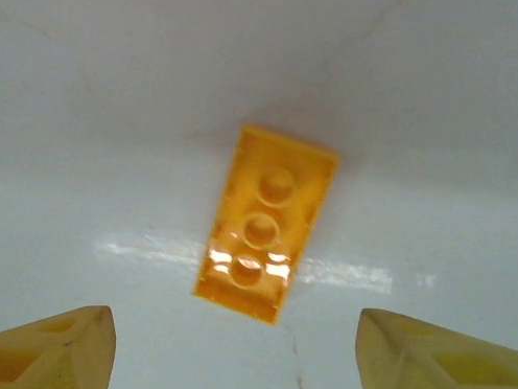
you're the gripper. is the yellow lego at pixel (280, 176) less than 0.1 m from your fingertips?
yep
